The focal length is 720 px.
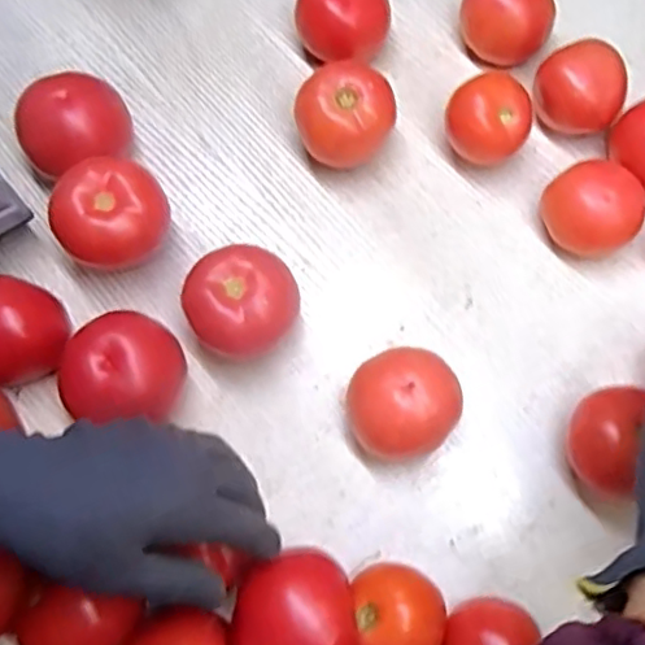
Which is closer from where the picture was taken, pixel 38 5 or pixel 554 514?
pixel 554 514

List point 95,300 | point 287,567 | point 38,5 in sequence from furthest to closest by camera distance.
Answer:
point 38,5
point 95,300
point 287,567

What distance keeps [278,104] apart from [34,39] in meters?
0.205

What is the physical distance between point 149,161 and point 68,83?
0.075 m

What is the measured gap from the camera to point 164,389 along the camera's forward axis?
45.0cm

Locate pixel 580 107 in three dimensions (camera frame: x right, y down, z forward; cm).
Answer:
(18.1, -15.1, 49.6)

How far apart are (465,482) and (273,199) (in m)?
0.242

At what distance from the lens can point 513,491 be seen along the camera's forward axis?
0.466 metres

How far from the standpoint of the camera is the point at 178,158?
54.2 centimetres

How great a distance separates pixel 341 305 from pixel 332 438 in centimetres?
9.3

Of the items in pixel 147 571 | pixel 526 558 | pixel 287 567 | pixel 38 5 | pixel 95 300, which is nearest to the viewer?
pixel 147 571

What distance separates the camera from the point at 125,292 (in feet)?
1.673

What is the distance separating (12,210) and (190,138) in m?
0.141

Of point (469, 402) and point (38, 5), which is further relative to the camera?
point (38, 5)

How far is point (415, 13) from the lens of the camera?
56.6cm

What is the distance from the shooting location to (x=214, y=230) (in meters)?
0.527

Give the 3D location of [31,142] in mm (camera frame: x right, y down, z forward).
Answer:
(-198, -123, 500)

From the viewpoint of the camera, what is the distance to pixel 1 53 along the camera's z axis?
0.576 metres

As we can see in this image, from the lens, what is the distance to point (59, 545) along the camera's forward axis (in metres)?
0.324

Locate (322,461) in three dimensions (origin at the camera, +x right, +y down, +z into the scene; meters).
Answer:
(0.000, 0.091, 0.475)

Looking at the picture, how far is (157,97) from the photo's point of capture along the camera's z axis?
560 mm

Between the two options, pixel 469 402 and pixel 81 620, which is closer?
pixel 81 620

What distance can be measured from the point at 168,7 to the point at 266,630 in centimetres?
46.9
